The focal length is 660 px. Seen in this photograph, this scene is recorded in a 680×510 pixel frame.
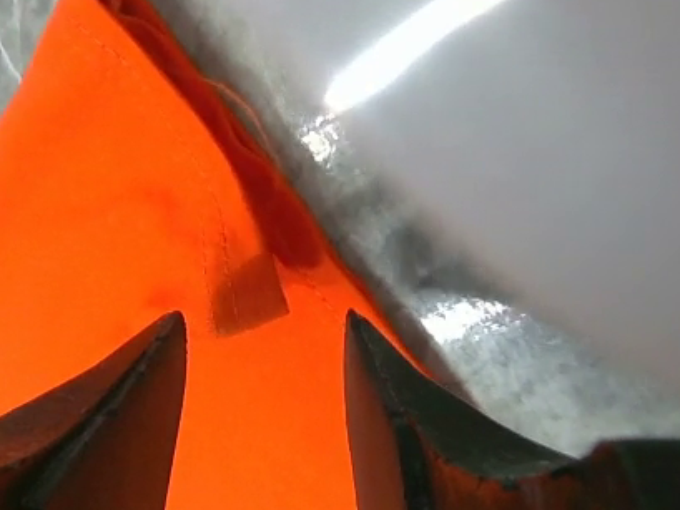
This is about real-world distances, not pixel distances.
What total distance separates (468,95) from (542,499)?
3.89 inches

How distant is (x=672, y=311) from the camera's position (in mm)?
130

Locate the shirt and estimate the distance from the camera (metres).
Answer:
[107,190], 0.180 metres

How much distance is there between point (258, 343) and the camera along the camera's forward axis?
18.2 cm

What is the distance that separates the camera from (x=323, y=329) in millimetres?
171

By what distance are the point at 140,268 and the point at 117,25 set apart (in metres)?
0.072

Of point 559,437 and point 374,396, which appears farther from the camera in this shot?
point 559,437

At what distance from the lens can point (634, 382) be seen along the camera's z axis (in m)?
0.140

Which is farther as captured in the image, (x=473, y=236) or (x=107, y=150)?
(x=107, y=150)

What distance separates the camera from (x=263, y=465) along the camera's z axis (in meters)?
0.205

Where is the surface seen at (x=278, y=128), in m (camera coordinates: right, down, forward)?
(-0.015, -0.030, 0.154)

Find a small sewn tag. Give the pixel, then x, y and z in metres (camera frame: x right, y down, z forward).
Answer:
(246, 298), at (-0.023, 0.011, 0.161)

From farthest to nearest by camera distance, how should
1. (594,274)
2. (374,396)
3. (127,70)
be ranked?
(127,70), (594,274), (374,396)

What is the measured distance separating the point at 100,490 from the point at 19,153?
139 mm

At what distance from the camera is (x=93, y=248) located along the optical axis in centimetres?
19.6

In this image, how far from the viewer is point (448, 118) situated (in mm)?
133

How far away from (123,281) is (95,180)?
3.4 cm

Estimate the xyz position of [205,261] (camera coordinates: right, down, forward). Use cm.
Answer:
(-3.5, 0.2, 16.8)

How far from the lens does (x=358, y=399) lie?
0.122 m
